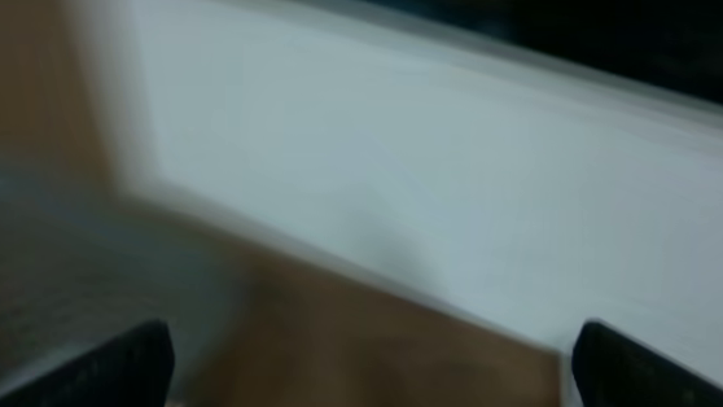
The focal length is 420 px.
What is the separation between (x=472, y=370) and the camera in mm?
586

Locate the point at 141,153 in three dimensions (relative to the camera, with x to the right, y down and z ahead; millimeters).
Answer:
(-363, -83, 700)

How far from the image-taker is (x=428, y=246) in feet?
1.908

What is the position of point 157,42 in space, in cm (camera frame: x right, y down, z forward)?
(-27.6, -21.9, 56.8)

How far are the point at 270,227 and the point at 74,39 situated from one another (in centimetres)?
38.2

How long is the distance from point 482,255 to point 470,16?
29.7cm

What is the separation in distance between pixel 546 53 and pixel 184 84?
1.543 ft

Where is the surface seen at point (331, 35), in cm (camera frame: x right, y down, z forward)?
(-3.5, -19.4, 48.3)

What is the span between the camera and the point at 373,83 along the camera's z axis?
0.488 meters

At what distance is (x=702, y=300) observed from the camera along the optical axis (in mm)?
481

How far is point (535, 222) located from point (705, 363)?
0.959 feet

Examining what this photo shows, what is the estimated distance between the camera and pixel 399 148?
0.517 metres

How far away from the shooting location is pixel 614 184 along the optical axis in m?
0.447

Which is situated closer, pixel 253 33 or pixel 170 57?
pixel 253 33

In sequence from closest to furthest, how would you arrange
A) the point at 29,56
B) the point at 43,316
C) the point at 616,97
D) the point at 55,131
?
the point at 616,97, the point at 43,316, the point at 29,56, the point at 55,131

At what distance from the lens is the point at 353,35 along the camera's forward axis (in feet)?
1.573

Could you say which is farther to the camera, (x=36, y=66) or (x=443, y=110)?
(x=36, y=66)

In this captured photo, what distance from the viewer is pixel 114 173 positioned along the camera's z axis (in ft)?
2.416

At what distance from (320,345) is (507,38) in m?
0.455

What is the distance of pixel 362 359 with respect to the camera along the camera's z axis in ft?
1.894

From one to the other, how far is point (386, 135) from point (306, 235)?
227mm

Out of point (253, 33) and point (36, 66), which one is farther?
point (36, 66)

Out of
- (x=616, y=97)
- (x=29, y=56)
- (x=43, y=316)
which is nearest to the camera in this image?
(x=616, y=97)
